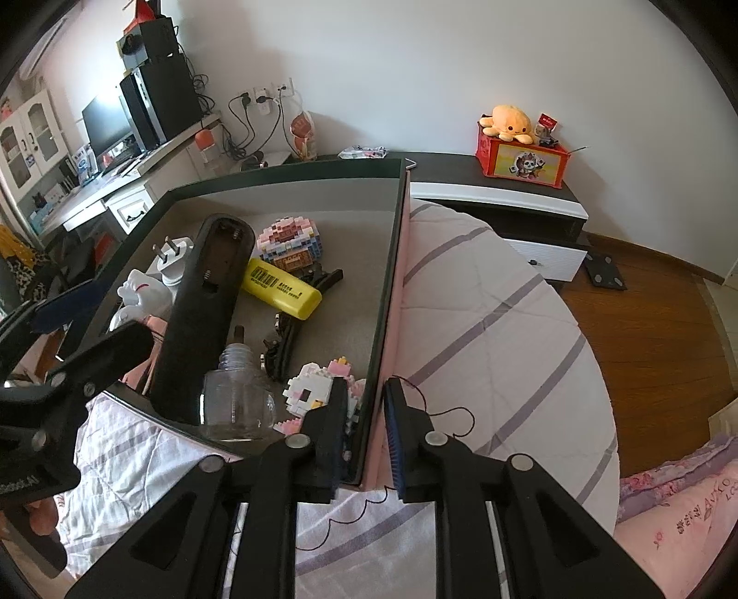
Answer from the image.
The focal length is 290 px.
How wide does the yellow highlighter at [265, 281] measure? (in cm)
Best guess: 2.3 centimeters.

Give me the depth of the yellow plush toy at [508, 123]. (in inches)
Looks like 27.2 inches.

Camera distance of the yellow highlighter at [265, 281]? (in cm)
Depth: 18.4 centimeters.

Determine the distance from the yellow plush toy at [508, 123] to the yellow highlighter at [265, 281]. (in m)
That's roughly 0.964 meters.

